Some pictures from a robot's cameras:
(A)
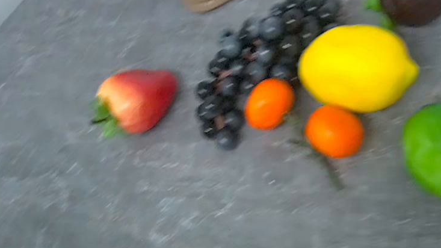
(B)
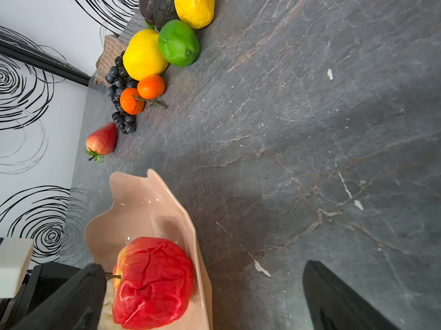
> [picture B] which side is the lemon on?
left
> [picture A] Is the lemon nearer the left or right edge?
right
